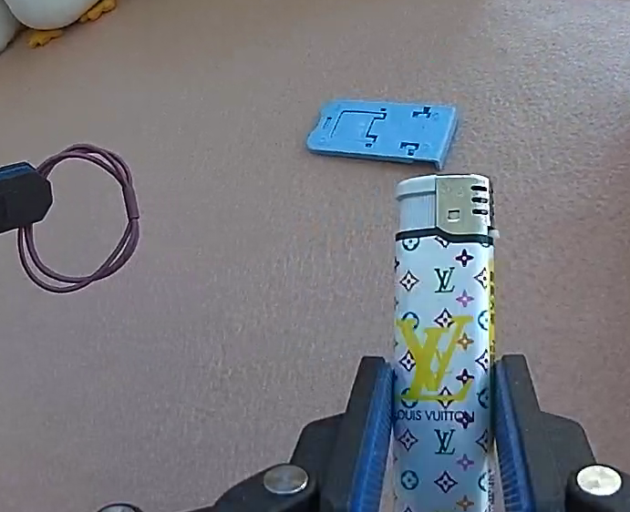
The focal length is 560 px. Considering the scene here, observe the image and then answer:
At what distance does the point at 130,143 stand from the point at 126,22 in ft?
0.54

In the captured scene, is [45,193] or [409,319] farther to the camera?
[45,193]

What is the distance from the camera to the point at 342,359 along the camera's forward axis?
0.25m

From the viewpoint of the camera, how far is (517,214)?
25.0 cm

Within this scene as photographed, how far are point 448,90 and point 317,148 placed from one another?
0.261ft

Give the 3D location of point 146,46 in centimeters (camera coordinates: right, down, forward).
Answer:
(-14.3, -16.4, 42.1)

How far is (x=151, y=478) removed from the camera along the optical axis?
0.817ft

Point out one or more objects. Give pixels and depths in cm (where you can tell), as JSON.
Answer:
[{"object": "pink mat", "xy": [220, 71], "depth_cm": 37.0}, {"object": "purple hair tie", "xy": [83, 226]}]

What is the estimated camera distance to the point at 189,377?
10.52 inches

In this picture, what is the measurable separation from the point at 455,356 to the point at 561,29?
271 mm

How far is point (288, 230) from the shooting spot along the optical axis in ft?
0.94

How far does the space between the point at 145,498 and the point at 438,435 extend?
0.19 metres

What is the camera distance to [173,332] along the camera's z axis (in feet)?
0.93

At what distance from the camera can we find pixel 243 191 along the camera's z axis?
0.31m

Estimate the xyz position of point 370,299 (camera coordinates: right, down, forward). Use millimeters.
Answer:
(25, 20, 255)

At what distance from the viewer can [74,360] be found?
0.30 m

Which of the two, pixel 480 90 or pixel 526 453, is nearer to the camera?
pixel 526 453

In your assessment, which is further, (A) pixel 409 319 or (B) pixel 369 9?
(B) pixel 369 9
